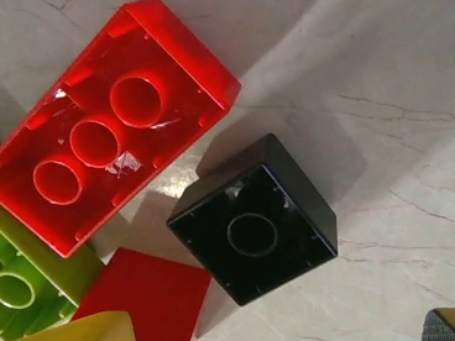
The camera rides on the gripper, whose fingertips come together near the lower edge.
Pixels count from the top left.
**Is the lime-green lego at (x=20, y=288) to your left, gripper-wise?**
Yes.

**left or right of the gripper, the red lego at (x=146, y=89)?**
Left.

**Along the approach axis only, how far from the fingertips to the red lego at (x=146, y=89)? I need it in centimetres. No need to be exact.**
4 centimetres.

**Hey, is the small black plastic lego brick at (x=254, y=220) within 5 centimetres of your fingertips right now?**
Yes.

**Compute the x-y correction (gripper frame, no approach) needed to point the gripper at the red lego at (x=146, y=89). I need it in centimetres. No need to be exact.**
Left: 3 centimetres; up: 4 centimetres.

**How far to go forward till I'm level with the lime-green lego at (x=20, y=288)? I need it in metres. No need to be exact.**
0.04 metres.

